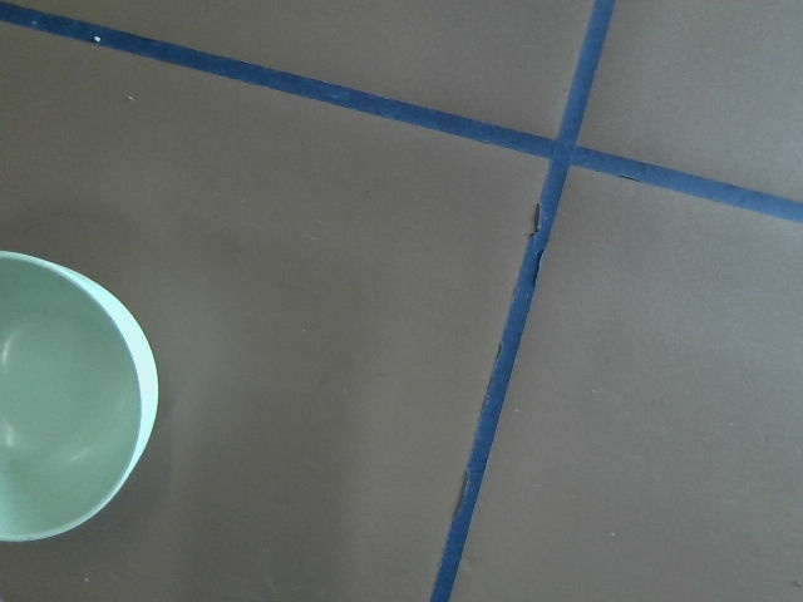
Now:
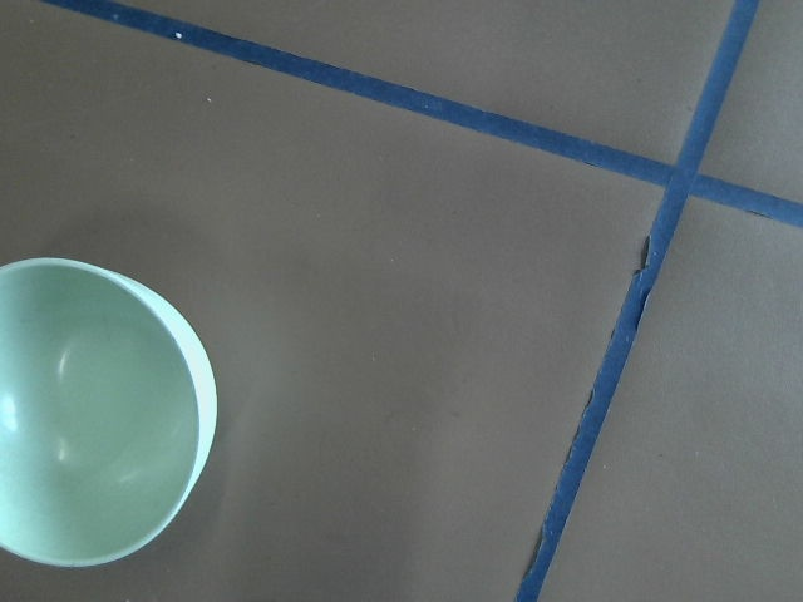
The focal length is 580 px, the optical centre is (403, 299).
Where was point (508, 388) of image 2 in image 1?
[426, 347]
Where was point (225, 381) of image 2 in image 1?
[165, 362]
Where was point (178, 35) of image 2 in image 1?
[97, 39]
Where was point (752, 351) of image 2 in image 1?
[633, 298]
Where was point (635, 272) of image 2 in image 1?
[529, 236]
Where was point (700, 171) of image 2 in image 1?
[578, 143]
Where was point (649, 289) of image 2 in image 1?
[542, 249]
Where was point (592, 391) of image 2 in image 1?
[500, 344]
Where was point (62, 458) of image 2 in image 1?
[10, 444]
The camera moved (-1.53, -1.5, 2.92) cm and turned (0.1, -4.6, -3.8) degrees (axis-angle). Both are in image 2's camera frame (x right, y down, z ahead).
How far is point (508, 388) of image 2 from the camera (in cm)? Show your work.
Same point in image 1: (426, 347)
Lens distortion: small
Without the rotation = (426, 347) rotated by (-0.1, 4.6, 3.8) degrees = (470, 351)
Shift in x = 470 − 508 = -38 px
Pixels from centre = 470 − 403 = 67 px
Depth = (focal length × move right − pixels from centre × move ahead) / shift = (580 × (-1.53) − 67 × 2.92) / (-38) = (-887.4 − 195.64) / (-38) = -1083.04 / (-38) = 28.5 cm
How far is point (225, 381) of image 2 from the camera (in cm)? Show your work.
Same point in image 1: (165, 362)
Lens distortion: small
Without the rotation = (165, 362) rotated by (-0.1, 4.6, 3.8) degrees = (214, 347)
Shift in y = 347 − 381 = -34 px
Pixels from centre = 347 − 299 = 48 px
Depth = (focal length × move down − pixels from centre × move ahead) / shift = (580 × (-1.5) − 48 × 2.92) / (-34) = (-870 − 140.16) / (-34) = -1010.16 / (-34) = 29.7 cm
